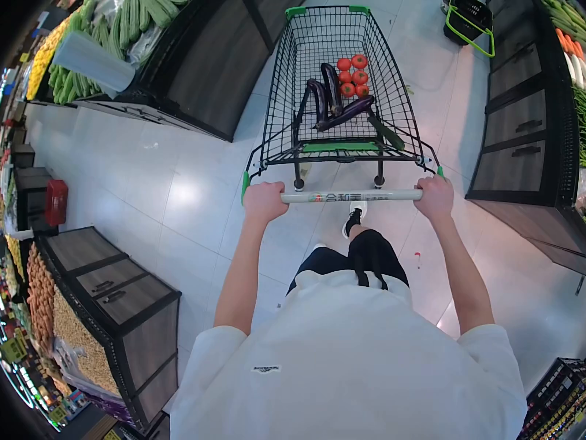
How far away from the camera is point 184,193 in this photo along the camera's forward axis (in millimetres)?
1461

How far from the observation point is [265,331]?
33.0cm

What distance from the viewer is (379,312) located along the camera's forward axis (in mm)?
334

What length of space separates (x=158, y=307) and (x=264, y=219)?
4.429 feet

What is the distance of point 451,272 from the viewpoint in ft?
1.24

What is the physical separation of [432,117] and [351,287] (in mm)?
1392

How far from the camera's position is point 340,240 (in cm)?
138.1

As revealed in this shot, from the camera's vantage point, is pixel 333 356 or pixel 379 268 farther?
pixel 379 268

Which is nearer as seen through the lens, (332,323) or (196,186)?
(332,323)

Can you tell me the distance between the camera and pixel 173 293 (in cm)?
143.9

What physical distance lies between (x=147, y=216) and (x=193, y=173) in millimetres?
576

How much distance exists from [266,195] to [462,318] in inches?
19.72

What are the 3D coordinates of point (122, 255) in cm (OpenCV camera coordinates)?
(-164.9, 32.8, 168.6)

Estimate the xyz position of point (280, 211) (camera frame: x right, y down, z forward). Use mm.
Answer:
(-29, -21, 536)

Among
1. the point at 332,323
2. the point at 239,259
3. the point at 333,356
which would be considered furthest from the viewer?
the point at 239,259

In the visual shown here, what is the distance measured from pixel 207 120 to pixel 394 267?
1140 mm

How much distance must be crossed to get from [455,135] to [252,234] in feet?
4.89

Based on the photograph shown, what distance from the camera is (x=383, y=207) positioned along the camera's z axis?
1.34 meters

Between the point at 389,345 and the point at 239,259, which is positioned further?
the point at 239,259

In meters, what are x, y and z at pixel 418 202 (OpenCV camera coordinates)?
(0.309, -0.044, 0.497)

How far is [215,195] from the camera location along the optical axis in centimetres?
143.4

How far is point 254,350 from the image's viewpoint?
281mm

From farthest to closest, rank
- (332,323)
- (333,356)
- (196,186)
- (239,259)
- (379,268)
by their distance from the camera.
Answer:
(196,186) > (379,268) > (239,259) > (332,323) > (333,356)
